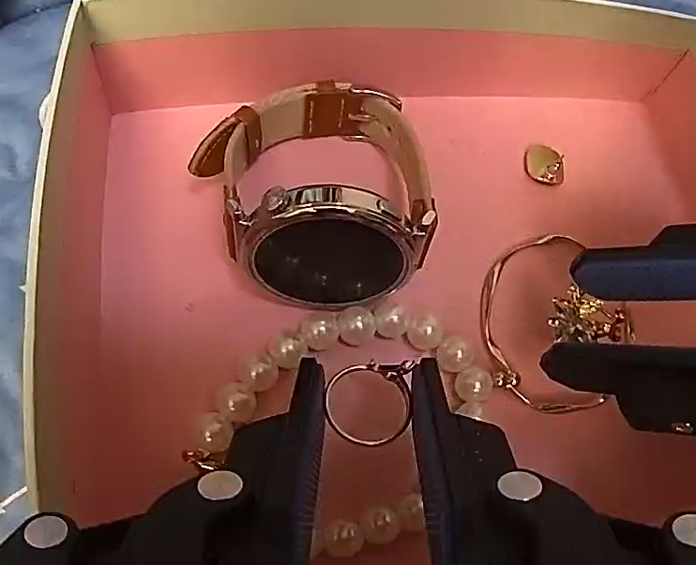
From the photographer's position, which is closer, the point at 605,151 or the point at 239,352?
the point at 239,352

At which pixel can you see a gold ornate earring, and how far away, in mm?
[586,320], 153 mm

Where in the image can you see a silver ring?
(363, 407)

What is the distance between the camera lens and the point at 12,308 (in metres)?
0.131

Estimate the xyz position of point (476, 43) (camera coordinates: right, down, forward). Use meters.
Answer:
(0.038, -0.070, 0.156)

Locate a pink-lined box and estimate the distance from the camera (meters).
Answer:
[55,183], 0.107 meters

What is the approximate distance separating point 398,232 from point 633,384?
0.202 ft

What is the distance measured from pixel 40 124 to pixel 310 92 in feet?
0.272

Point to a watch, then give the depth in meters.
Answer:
(327, 221), 0.120 meters

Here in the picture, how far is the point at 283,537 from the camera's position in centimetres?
7.5

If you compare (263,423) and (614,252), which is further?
(614,252)

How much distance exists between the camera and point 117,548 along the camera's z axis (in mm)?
73

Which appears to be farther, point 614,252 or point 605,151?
point 605,151

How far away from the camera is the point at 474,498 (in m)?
0.081

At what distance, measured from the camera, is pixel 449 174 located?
170 mm

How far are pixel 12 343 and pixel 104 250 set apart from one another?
0.036 m

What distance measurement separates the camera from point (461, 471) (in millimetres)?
87

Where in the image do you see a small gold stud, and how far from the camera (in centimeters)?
(543, 163), 17.6 centimeters

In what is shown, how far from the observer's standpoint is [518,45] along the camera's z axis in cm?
15.9

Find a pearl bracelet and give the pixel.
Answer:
(366, 325)

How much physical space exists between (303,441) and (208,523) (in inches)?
0.99

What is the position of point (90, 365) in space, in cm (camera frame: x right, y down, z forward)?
(-6.0, 2.1, 12.5)

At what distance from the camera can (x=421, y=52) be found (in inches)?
6.21
